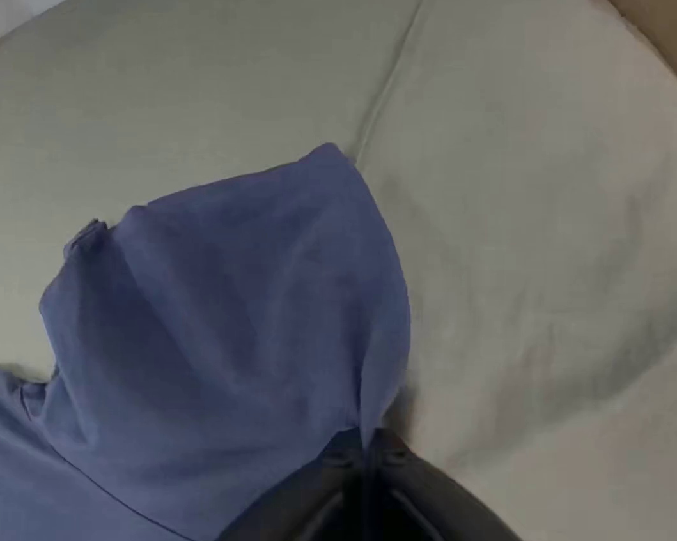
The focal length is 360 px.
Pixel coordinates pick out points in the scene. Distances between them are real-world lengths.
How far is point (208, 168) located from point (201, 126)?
43 mm

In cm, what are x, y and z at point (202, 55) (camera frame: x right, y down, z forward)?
(-11.9, -18.5, 26.7)

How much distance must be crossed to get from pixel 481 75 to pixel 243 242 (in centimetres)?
21.0

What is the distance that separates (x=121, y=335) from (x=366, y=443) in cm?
11.4

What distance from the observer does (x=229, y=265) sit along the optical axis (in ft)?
0.51

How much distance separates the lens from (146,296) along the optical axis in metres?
0.15

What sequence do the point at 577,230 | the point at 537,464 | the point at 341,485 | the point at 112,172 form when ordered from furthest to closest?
the point at 112,172 → the point at 577,230 → the point at 537,464 → the point at 341,485

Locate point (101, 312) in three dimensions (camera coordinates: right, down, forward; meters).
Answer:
(-0.108, 0.018, 0.143)

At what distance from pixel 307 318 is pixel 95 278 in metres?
0.11

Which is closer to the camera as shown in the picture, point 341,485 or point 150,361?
point 341,485

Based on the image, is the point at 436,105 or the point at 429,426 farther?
the point at 436,105

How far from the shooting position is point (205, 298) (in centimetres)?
14.6

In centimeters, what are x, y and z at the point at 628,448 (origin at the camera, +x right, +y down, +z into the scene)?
(12.9, 7.9, 11.4)

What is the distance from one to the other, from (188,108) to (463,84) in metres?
0.19

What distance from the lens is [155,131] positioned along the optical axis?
222 mm

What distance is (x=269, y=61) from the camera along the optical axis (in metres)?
0.25

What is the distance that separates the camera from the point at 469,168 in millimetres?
187

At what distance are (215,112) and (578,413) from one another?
0.27 meters

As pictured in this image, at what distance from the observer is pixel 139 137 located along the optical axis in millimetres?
221

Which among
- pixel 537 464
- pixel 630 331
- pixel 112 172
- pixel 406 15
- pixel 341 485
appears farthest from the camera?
pixel 406 15

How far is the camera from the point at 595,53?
0.26 metres

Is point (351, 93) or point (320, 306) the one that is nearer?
point (320, 306)

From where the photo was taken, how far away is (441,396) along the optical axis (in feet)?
0.44
